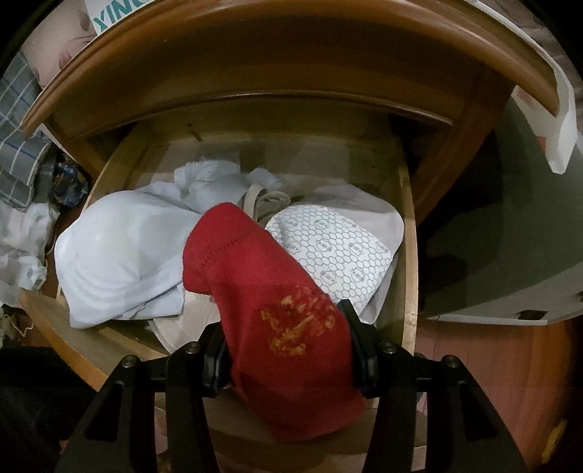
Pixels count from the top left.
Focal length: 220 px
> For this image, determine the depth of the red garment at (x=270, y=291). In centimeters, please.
9 centimeters or so.
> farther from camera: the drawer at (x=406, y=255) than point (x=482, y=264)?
no
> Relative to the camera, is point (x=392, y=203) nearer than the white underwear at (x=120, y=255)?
no
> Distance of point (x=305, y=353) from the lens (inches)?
The depth is 3 inches.
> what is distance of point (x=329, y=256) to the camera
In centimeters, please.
The camera is 14 centimeters from point (x=329, y=256).
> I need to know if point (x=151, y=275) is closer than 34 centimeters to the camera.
yes
